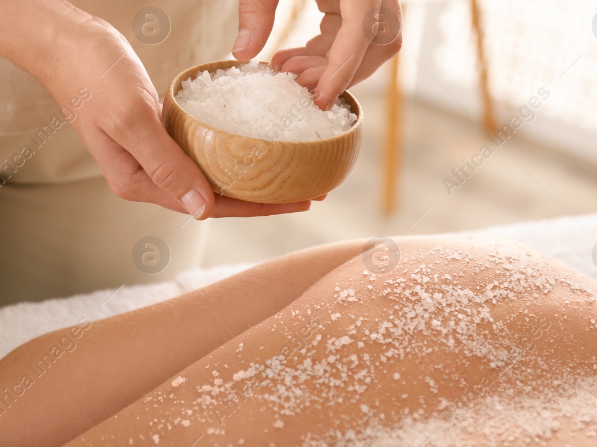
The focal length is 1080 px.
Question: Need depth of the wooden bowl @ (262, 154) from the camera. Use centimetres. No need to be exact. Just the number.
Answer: 60

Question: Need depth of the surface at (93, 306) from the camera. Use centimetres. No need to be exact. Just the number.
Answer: 79

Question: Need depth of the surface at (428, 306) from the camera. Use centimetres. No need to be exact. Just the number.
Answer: 63

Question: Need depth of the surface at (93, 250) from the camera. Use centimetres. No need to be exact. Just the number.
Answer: 86

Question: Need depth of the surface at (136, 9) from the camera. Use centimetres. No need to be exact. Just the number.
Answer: 78

